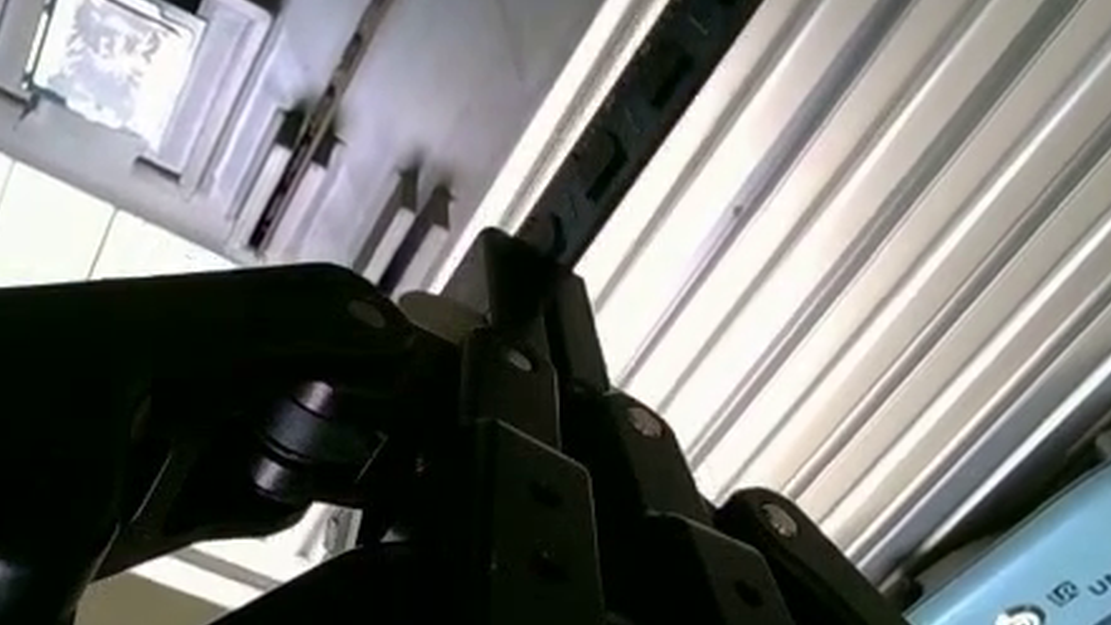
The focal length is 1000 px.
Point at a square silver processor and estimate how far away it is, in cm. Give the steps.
Pixel: (112, 59)
Opposite edges: (40, 22), (184, 83)
Apparent size = √((184 − 40)² + (83 − 22)²) = 156 px
Actual size ≈ 3.7 cm
Distance from the camera = focal length × actual size / apparent size = 1000 × 3.7 / 156 = 23.7 cm
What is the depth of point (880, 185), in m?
0.291
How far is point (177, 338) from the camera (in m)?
0.092
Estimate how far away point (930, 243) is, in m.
0.301
